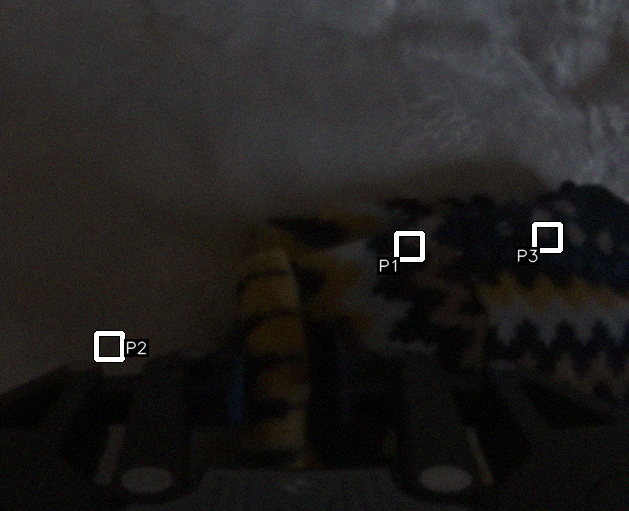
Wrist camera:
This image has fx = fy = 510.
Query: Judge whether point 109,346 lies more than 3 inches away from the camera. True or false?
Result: true
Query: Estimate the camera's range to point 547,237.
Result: approx. 7.5 inches
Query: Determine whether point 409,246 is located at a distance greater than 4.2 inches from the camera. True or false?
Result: true
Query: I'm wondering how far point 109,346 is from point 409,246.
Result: approx. 3.9 inches
